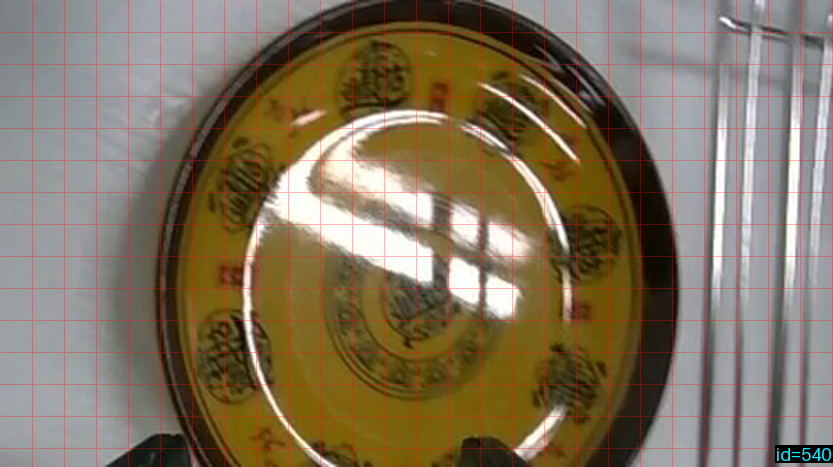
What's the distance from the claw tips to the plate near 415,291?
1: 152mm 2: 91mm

2

